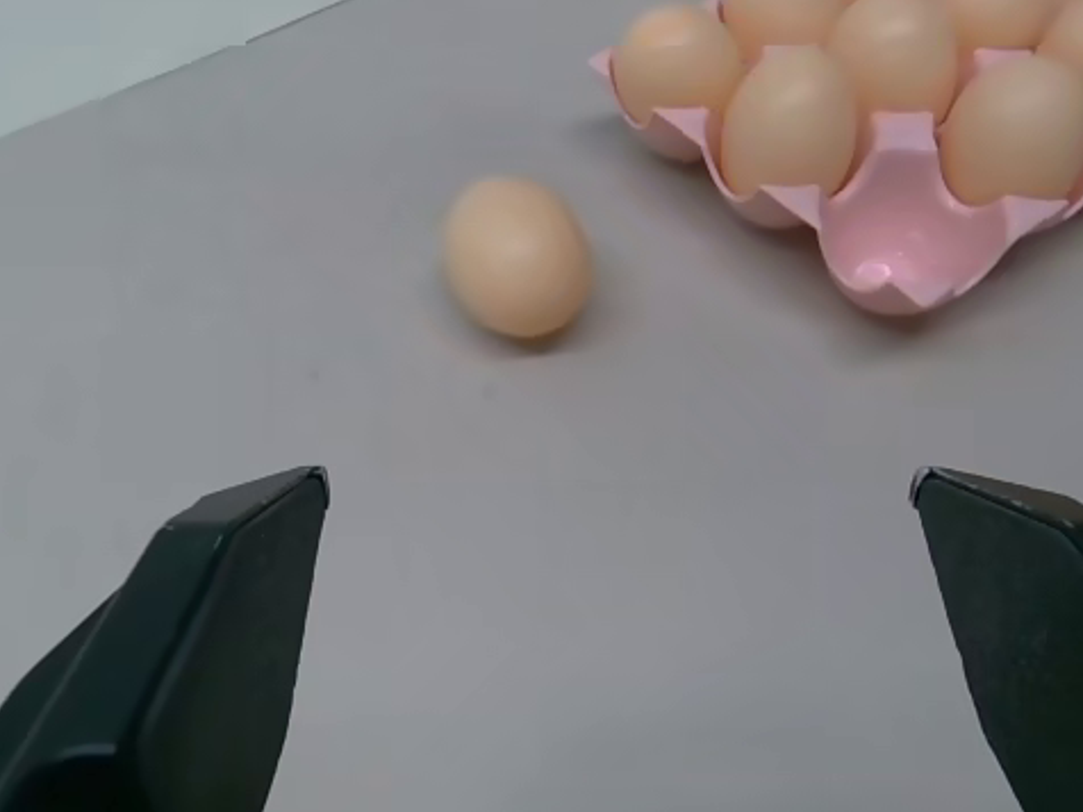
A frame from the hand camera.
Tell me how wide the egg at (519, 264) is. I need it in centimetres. Around 3.6 centimeters.
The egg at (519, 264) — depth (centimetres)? Around 21.7 centimeters.
